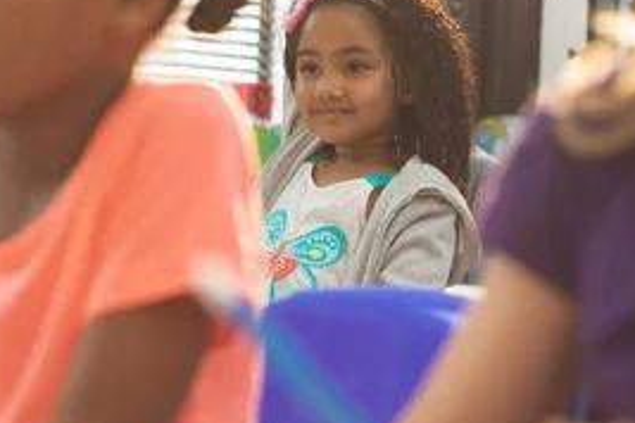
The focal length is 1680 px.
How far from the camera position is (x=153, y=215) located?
89 cm

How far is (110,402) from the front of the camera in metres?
0.82

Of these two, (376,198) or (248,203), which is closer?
(248,203)

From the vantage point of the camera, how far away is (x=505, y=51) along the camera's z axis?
6.47 metres

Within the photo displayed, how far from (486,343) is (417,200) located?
64.1 inches

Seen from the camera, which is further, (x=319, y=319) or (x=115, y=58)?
(x=319, y=319)

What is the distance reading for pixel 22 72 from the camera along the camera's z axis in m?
0.88

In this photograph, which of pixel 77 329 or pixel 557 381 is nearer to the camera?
pixel 557 381

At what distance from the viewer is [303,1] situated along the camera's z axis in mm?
2627

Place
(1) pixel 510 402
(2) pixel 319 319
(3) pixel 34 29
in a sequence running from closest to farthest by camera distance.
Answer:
(1) pixel 510 402
(3) pixel 34 29
(2) pixel 319 319

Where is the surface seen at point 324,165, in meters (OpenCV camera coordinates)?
(0.01, -0.07, 2.56)

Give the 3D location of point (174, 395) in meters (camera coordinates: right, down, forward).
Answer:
(-0.07, 0.09, 0.85)

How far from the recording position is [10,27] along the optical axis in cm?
87

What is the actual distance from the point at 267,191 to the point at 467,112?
13.0 inches

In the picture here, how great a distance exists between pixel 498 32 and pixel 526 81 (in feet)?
0.75

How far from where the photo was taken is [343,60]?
2522 millimetres

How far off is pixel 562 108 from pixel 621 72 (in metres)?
0.03

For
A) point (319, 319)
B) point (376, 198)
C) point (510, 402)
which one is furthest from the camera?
point (376, 198)

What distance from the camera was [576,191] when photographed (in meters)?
0.74

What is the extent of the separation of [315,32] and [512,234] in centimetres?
184

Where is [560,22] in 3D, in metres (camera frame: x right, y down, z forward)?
(0.97, -0.75, 6.65)

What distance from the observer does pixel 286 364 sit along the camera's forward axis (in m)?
0.49

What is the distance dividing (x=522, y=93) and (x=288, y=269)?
426 centimetres
